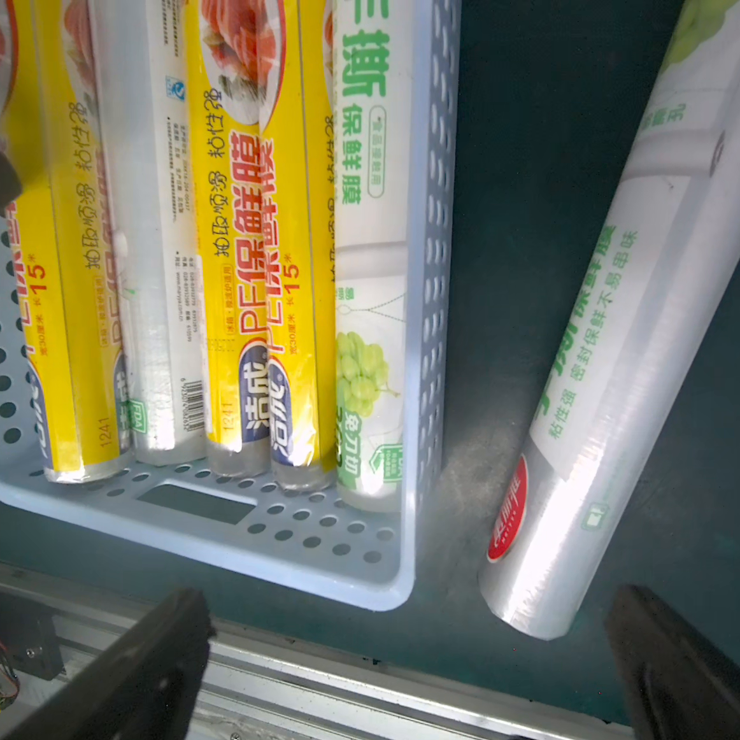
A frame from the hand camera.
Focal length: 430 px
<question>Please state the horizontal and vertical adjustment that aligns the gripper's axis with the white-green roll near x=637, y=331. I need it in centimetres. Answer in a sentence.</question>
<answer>To line the gripper up with the white-green roll near x=637, y=331 in its own frame, it should move 8.4 cm to the right and 3.1 cm up.</answer>
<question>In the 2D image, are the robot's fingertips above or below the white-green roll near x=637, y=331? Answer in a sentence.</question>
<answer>The robot's fingertips appear below the white-green roll near x=637, y=331 in the 2D image.</answer>
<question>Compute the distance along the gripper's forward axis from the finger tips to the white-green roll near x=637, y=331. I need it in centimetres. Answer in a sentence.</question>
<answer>The approach depth from the fingertips to the white-green roll near x=637, y=331 is about 8.8 cm.</answer>
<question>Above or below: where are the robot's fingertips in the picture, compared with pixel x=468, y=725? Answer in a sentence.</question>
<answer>In the picture, the robot's fingertips are above pixel x=468, y=725.</answer>
